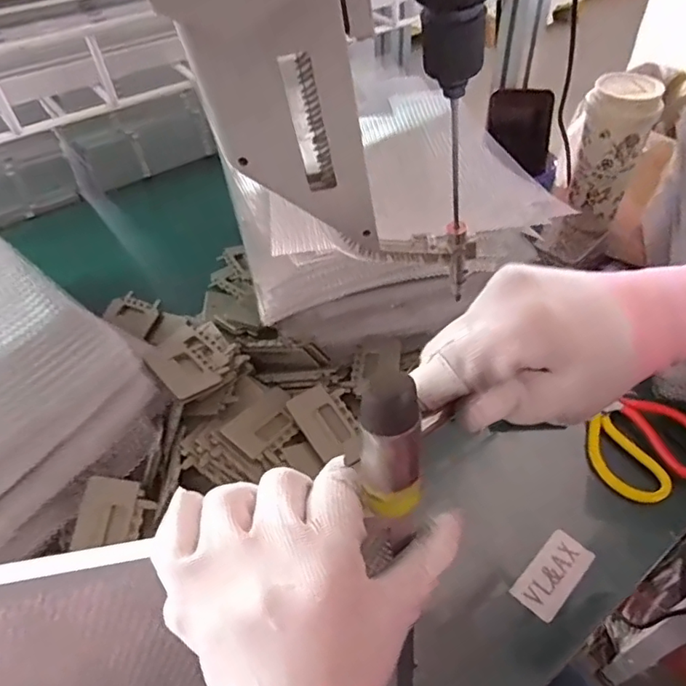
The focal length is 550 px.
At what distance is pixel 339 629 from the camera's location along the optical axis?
0.20 meters

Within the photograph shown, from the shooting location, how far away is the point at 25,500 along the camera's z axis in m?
0.46

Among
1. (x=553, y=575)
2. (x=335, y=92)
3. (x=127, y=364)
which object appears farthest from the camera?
(x=127, y=364)

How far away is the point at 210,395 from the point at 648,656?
882 mm

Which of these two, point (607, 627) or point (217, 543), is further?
point (607, 627)

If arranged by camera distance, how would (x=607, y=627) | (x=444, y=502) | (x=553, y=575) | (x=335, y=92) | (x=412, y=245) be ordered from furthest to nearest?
1. (x=607, y=627)
2. (x=444, y=502)
3. (x=553, y=575)
4. (x=412, y=245)
5. (x=335, y=92)

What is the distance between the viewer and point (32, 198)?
0.87 meters

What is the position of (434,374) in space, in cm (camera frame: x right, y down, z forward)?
(3.7, 1.3, 21.8)

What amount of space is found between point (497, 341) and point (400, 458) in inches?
2.35

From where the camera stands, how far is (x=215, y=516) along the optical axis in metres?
0.22

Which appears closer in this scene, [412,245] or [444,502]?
[412,245]

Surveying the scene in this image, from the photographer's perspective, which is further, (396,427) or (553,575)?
(553,575)

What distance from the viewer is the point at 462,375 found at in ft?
0.70

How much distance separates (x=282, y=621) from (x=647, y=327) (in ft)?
0.62

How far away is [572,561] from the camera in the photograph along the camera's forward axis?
0.46 meters

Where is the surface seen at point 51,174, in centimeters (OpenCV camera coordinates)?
(-42.8, -24.4, 88.0)

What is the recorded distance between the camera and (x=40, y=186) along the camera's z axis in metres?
0.87

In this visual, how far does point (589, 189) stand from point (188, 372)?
56.6 centimetres

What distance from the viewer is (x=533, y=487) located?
79.2 cm

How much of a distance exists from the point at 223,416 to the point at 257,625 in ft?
1.12

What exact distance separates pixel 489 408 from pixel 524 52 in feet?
1.97

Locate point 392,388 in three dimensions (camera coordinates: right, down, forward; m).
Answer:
(0.019, 0.017, 0.203)

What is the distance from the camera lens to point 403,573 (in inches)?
9.19
